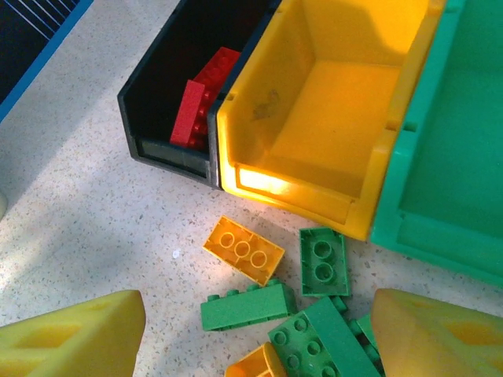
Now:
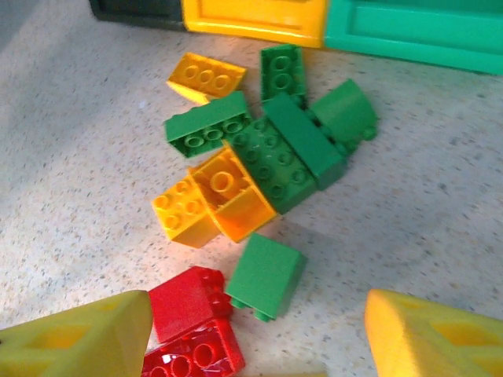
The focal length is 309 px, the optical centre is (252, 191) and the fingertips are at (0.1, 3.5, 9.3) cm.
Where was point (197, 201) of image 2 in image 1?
out of view
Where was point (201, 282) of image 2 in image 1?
out of view
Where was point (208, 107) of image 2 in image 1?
[247, 296]
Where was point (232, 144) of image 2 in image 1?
[271, 341]
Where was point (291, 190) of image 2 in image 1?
out of view
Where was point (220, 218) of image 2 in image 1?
out of view
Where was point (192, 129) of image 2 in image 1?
[229, 321]
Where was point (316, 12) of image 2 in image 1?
[363, 215]
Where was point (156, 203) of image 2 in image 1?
out of view
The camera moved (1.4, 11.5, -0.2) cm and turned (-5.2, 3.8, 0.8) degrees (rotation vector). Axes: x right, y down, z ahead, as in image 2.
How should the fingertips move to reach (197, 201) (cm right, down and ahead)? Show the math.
In image 1: out of view, so can't triangulate
Depth ≈ 18.7 cm
Right of the camera = (x - centre x) * depth / focal length = (197 - 252) * 18.7 / 309 = -3.3 cm
Down from the camera = (y - centre y) * depth / focal length = (201 - 191) * 18.7 / 309 = 0.6 cm
Offset = (right, down, depth) - fingertips = (-3.3, 0.6, 18.7) - (0.1, 3.5, 9.3) = (-3.4, -2.9, 9.4) cm
Between the fingers? no
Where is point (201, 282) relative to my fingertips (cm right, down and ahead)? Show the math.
In image 1: out of view, so can't triangulate
Depth ≈ 18.2 cm
Right of the camera = (x - centre x) * depth / focal length = (201 - 252) * 18.2 / 309 = -3.0 cm
Down from the camera = (y - centre y) * depth / focal length = (282 - 191) * 18.2 / 309 = 5.4 cm
Offset = (right, down, depth) - fingertips = (-3.0, 5.4, 18.2) - (0.1, 3.5, 9.3) = (-3.1, 1.9, 8.9) cm
Between the fingers? no
